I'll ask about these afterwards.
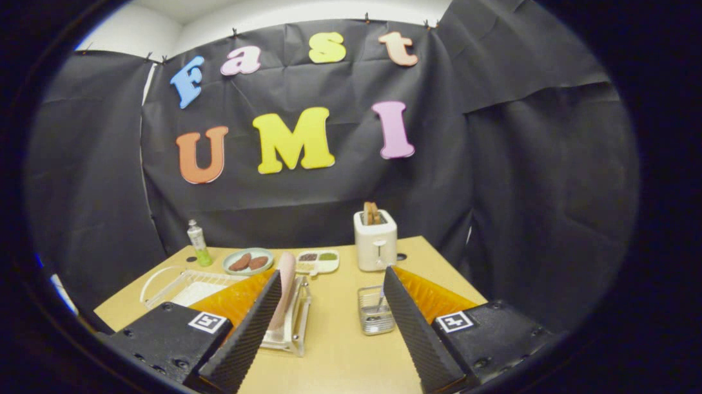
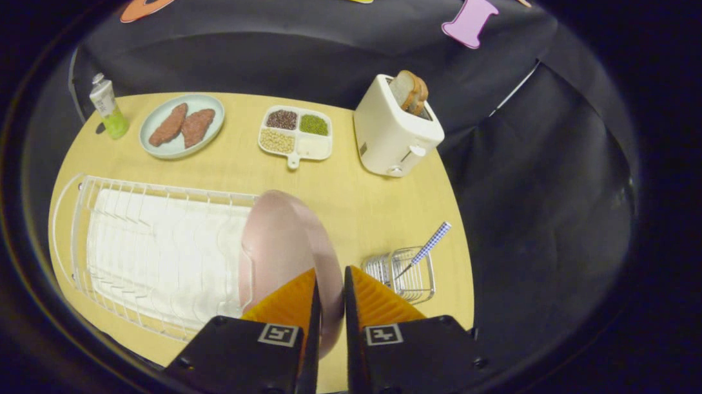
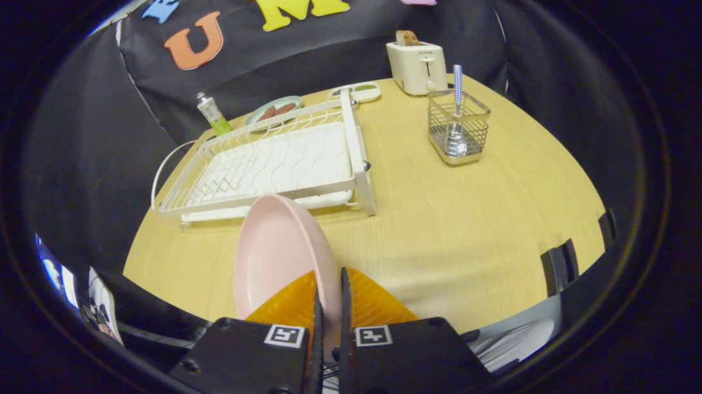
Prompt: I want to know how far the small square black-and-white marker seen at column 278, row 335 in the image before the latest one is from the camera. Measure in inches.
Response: Measured from the camera, the small square black-and-white marker seen at column 278, row 335 in the image before the latest one is 2.4 inches away.

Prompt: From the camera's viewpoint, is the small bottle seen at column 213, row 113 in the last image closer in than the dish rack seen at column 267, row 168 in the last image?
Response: No.

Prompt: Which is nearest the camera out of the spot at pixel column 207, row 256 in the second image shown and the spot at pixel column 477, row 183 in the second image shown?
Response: Between the spot at pixel column 207, row 256 in the second image shown and the spot at pixel column 477, row 183 in the second image shown, the one that comes first in depth is the spot at pixel column 207, row 256 in the second image shown.

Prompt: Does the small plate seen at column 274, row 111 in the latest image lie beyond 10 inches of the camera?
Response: Yes.

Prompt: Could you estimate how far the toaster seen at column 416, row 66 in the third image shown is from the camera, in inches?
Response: Judging by eye, the toaster seen at column 416, row 66 in the third image shown is 15.8 inches from the camera.

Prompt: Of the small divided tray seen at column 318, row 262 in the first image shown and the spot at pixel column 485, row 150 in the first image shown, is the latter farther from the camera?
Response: Yes.

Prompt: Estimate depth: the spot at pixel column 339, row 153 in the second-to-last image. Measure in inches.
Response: The range from the camera to the spot at pixel column 339, row 153 in the second-to-last image is 18.8 inches.

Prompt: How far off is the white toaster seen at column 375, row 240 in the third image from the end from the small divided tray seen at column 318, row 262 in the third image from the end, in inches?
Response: As the crow flies, the small divided tray seen at column 318, row 262 in the third image from the end to the white toaster seen at column 375, row 240 in the third image from the end is 8.6 inches.

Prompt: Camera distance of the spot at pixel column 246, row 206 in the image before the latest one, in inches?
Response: The depth at the spot at pixel column 246, row 206 in the image before the latest one is 12.4 inches.

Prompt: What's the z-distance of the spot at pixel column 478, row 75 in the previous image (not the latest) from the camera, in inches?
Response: From the lens, the spot at pixel column 478, row 75 in the previous image (not the latest) is about 20.1 inches away.

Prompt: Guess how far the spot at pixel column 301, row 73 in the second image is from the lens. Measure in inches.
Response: From where the picture was taken, the spot at pixel column 301, row 73 in the second image is about 19.0 inches away.

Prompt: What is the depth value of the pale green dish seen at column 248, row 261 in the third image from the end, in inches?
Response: The pale green dish seen at column 248, row 261 in the third image from the end sits 25.7 inches from the camera.

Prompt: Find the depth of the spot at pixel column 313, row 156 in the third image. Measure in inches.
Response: The spot at pixel column 313, row 156 in the third image has a depth from the camera of 14.4 inches.

